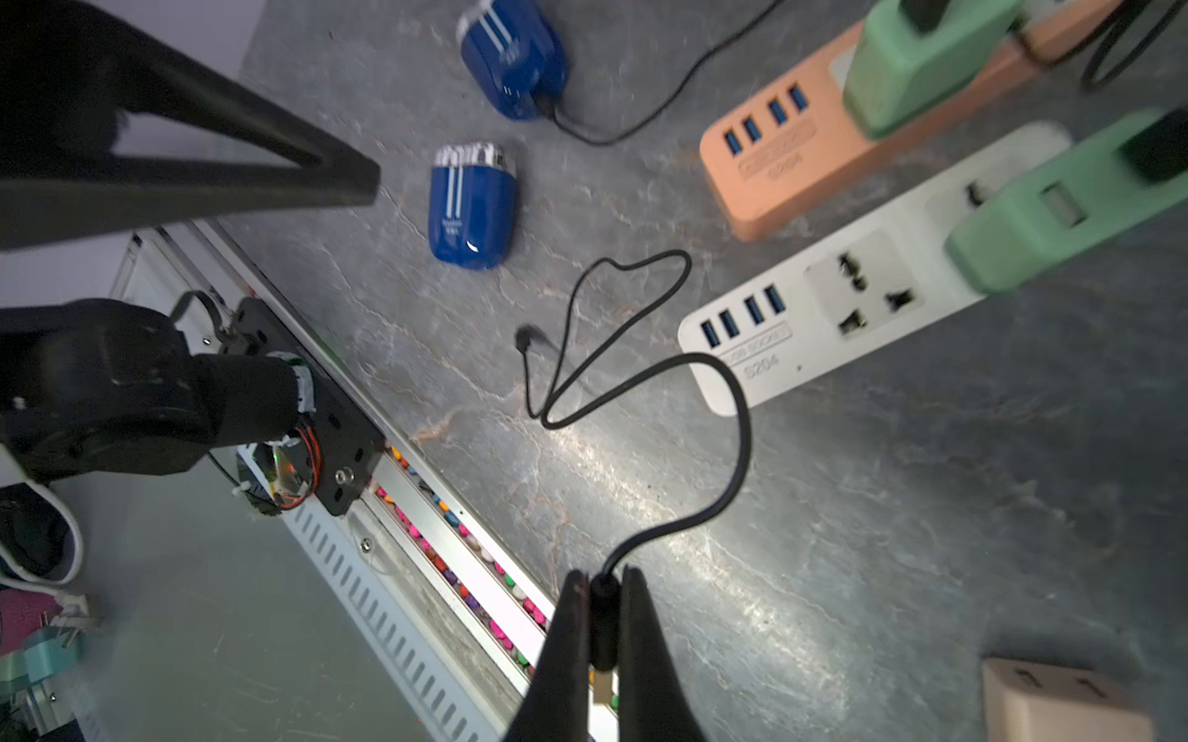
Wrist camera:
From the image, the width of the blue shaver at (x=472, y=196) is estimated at 5.2 cm.
